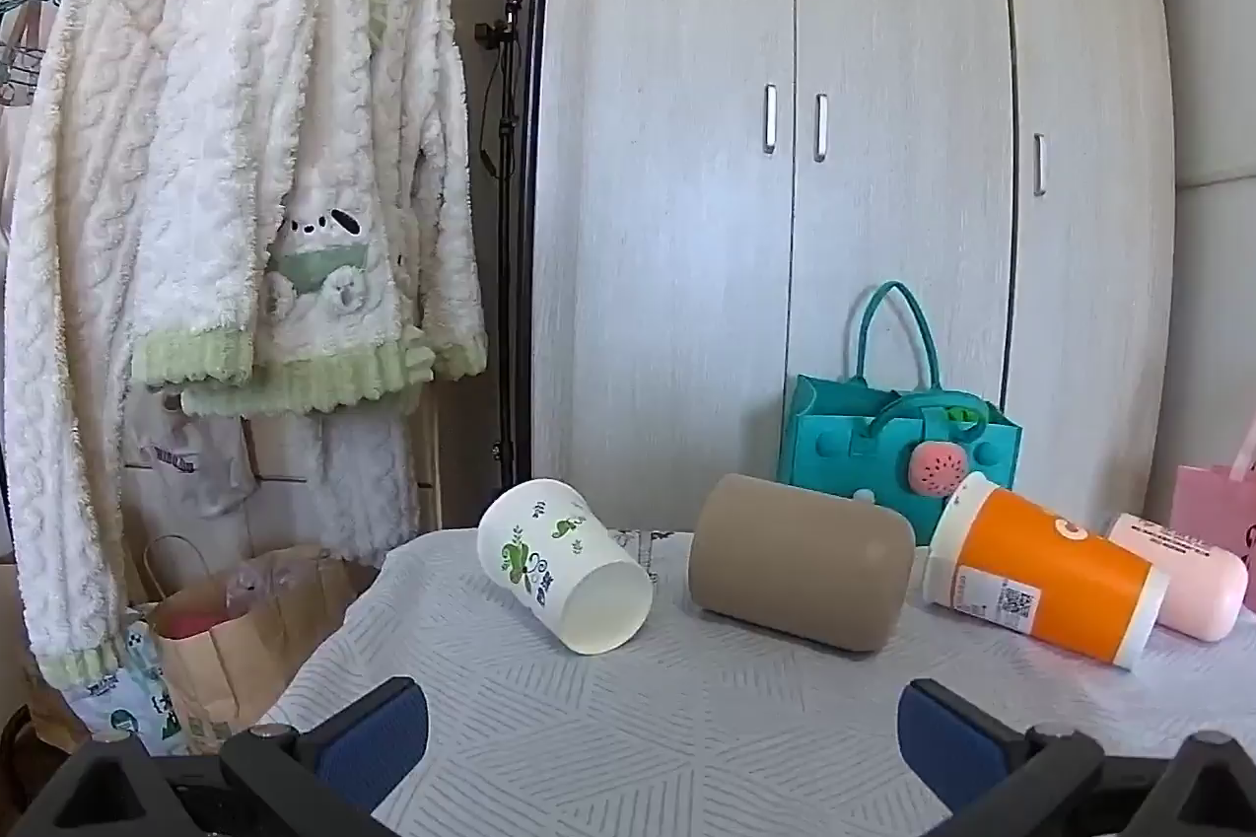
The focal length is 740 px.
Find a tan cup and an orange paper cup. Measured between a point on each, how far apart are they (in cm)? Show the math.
Tan cup: at (791, 560), depth ~ 35.8 cm
Orange paper cup: at (1004, 560), depth ~ 37.1 cm
Offset in the image plane ~ 12.4 cm
Depth offset = 37.1 - 35.8 = 1.3 cm
Straight-line distance = sqrt(offset in the image plane**2 + depth offset**2) = sqrt(12.4**2 + 1.3**2) = 12.5 cm
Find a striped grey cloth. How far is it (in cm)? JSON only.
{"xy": [708, 751], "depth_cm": 28.4}
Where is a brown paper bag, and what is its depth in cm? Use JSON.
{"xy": [227, 671], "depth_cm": 84.2}
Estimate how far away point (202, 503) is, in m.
1.115
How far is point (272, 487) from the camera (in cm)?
116.3
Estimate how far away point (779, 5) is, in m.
0.844
